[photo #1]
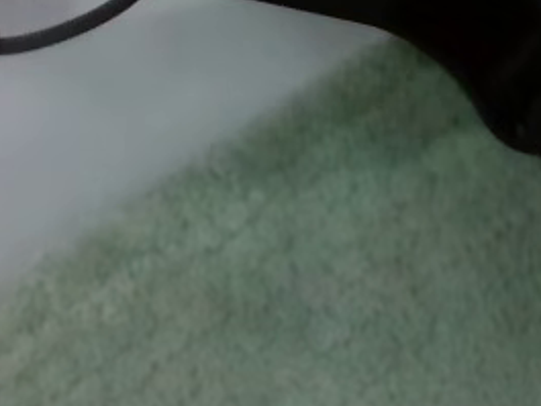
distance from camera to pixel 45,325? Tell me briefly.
Around 24.0 centimetres.
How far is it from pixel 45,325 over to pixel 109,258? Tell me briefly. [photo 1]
About 1.7 centimetres.
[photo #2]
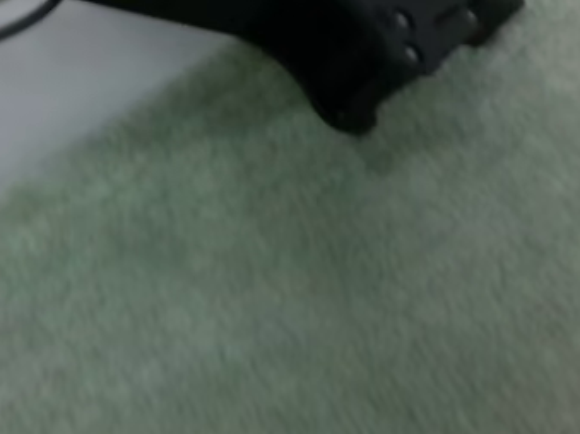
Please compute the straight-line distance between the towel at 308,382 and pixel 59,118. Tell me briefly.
roughly 9.9 centimetres
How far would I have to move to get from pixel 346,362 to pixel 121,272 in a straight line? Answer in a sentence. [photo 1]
That's roughly 4.8 centimetres.
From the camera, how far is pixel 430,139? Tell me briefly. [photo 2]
Close to 26.6 centimetres.
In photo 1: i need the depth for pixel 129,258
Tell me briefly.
Depth: 24.3 centimetres.
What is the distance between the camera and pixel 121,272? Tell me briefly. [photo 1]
24.2 centimetres.
